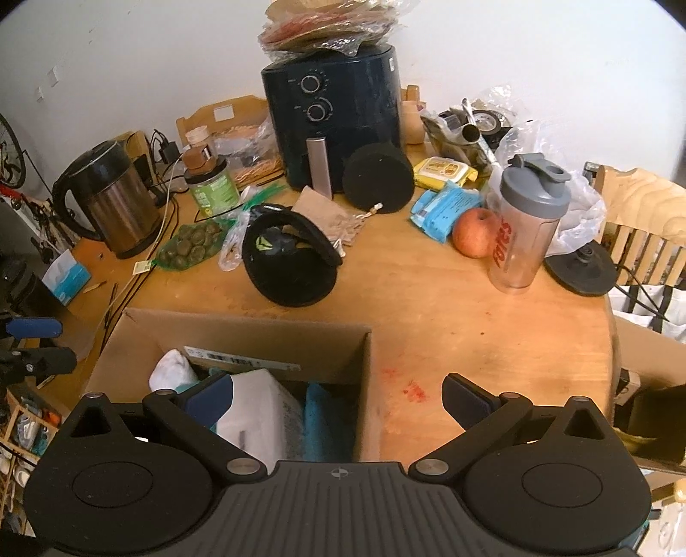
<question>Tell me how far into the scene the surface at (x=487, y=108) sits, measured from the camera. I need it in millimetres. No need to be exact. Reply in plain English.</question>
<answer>Roughly 584 millimetres from the viewpoint.</answer>
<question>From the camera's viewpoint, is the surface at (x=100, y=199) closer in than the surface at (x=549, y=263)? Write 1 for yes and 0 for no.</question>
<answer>0</answer>
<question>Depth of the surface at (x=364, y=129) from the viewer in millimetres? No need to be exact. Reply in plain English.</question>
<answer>506 millimetres.</answer>
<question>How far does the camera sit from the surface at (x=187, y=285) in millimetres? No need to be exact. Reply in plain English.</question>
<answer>Looks like 534 millimetres.</answer>
